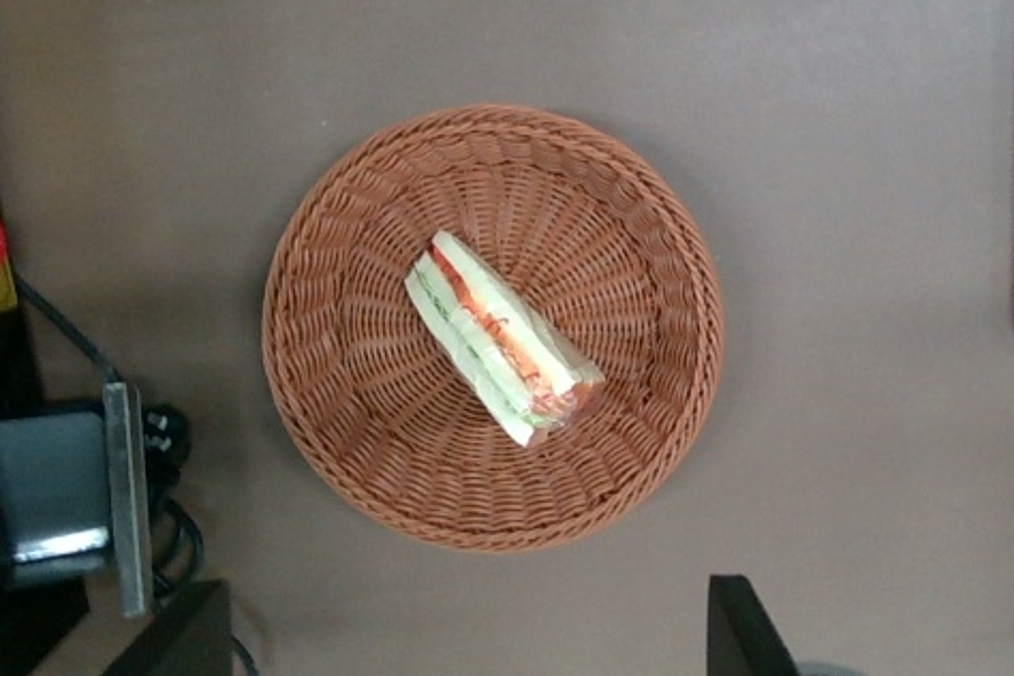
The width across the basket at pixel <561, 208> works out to 295mm.
